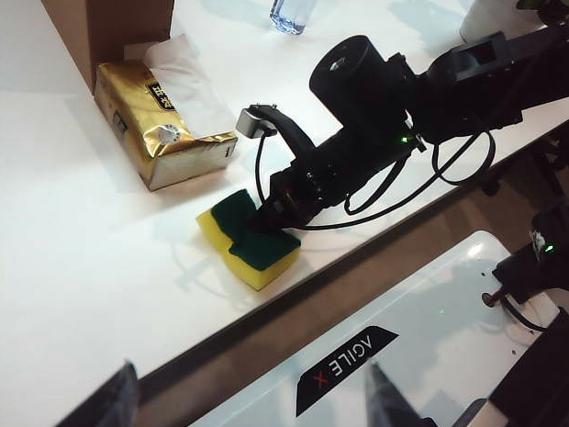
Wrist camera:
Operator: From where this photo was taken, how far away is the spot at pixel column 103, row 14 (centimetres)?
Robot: 41.4 centimetres.
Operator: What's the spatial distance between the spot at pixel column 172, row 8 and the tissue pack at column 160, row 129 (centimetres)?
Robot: 13.7 centimetres.
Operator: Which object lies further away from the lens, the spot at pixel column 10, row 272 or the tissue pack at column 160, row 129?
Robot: The tissue pack at column 160, row 129.
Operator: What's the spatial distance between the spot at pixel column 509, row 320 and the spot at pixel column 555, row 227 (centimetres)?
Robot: 14.3 centimetres.
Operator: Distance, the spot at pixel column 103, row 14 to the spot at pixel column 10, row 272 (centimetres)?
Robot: 25.8 centimetres.
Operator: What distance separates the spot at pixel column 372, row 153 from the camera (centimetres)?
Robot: 37.1 centimetres.
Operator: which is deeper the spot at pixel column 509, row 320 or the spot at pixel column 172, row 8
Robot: The spot at pixel column 509, row 320.
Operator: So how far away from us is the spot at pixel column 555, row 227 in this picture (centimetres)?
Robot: 46.8 centimetres.
